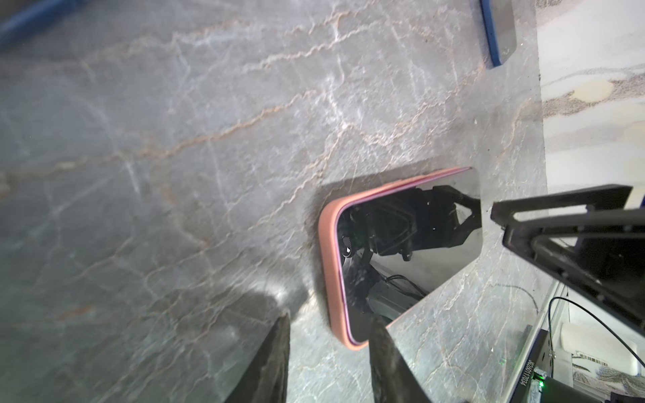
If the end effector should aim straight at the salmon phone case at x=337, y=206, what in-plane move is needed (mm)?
Right: 5 mm, then up: 37 mm

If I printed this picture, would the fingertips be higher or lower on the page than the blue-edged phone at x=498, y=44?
Lower

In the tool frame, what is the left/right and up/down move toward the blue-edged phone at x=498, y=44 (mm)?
Right: 186 mm, then up: 119 mm

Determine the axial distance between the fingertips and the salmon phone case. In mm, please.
Approx. 33 mm

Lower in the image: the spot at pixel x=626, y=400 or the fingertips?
The spot at pixel x=626, y=400

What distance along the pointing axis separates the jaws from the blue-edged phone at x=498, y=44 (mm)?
Approx. 225 mm

